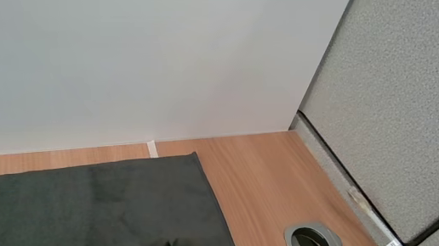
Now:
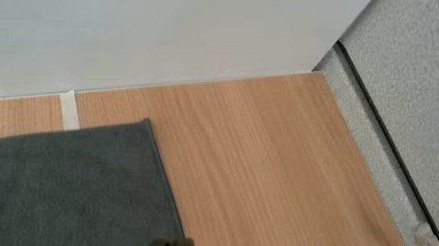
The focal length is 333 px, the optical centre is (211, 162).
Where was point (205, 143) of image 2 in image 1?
[225, 164]
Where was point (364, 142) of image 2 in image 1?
[323, 163]
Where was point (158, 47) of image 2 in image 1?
[196, 114]
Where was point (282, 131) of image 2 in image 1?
[270, 158]
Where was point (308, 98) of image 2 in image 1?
[284, 141]
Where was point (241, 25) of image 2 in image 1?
[237, 100]
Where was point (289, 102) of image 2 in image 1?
[273, 143]
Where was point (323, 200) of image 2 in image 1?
[300, 193]
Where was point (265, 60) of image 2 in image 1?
[254, 121]
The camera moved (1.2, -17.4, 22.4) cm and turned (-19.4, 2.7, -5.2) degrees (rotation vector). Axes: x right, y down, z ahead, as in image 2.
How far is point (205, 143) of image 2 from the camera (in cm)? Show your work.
Same point in image 1: (225, 164)
Lens distortion: small
With the camera's turn undone = (225, 164) rotated by (19.4, -2.7, 5.2) degrees = (215, 48)
Shift in y = 48 - 143 = -95 px
Pixels from centre = 48 - 162 = -114 px
Depth = (focal length × move down - pixels from centre × move ahead) / shift = (333 × (-17.4) - (-114) × 22.4) / (-95) = (-5794.2 - (-2553.6)) / (-95) = -3240.6 / (-95) = 34.1 cm
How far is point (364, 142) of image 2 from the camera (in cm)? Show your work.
Same point in image 1: (323, 163)
Lens distortion: small
With the camera's turn undone = (323, 163) rotated by (19.4, -2.7, 5.2) degrees = (316, 57)
Shift in y = 57 - 142 = -85 px
Pixels from centre = 57 - 162 = -105 px
Depth = (focal length × move down - pixels from centre × move ahead) / shift = (333 × (-17.4) - (-105) × 22.4) / (-85) = (-5794.2 - (-2352)) / (-85) = -3442.2 / (-85) = 40.5 cm
